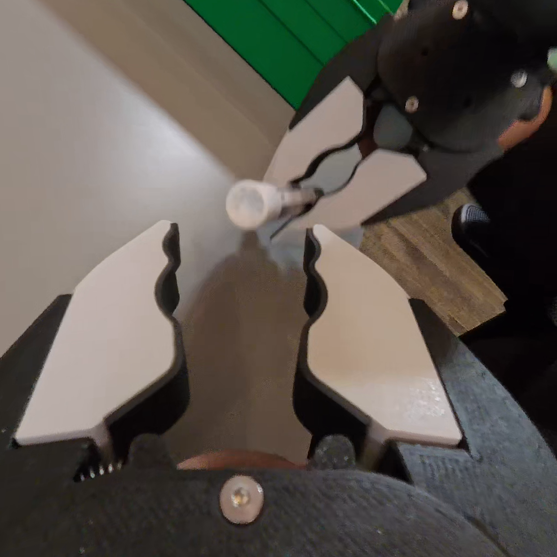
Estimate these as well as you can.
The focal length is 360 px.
(1) Quick sanity check: pixel (363, 351) more than 4 inches out from the camera?
Solution: Nope.
(2) Quick sanity check: pixel (352, 215) more than 10 inches out from the camera?
Solution: Nope.
(3) Quick sanity check: pixel (510, 207) more than 8 inches out from the camera?
Solution: Yep.
(4) Quick sanity check: pixel (378, 351) more than 6 inches out from the camera?
Solution: Nope.
(5) Quick sanity check: pixel (211, 29) more than 20 inches out from the camera?
Solution: Nope.
